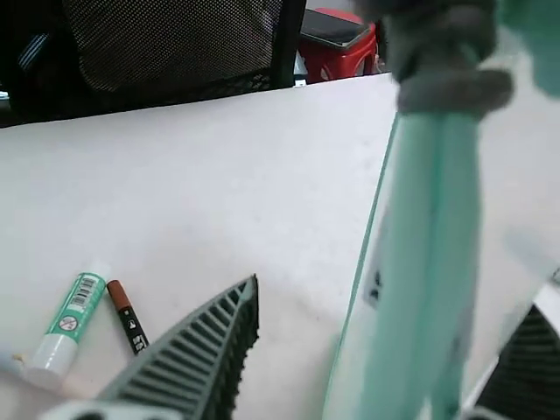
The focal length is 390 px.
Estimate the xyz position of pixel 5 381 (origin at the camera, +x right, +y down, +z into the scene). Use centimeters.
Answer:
(-17.6, 10.8, 25.2)

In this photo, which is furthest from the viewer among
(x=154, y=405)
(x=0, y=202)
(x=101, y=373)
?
(x=0, y=202)

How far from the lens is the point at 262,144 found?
1.291 ft

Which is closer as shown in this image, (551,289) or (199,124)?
(551,289)

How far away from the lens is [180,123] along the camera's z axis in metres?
0.422

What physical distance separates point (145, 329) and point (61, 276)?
8.9 cm

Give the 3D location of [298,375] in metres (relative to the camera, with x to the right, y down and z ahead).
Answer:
(0.011, 0.100, 0.244)

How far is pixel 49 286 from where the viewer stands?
0.981ft

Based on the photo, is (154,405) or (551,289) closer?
(154,405)

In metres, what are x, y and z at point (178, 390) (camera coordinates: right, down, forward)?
(-0.020, 0.035, 0.079)

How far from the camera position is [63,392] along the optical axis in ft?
0.804

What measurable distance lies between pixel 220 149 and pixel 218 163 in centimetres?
2.0

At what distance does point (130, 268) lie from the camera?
305 millimetres

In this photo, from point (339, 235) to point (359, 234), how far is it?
0.016 m

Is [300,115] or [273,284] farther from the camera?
[300,115]

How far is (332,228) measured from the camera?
318 mm

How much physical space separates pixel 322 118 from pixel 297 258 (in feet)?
0.593

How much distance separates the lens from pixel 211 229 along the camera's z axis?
32.6 centimetres

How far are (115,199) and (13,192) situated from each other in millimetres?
99

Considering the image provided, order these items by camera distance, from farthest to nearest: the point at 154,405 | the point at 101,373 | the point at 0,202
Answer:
the point at 0,202 → the point at 101,373 → the point at 154,405

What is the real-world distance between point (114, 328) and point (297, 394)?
0.133 m

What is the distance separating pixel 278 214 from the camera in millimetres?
332

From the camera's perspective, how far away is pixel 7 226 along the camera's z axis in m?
0.341
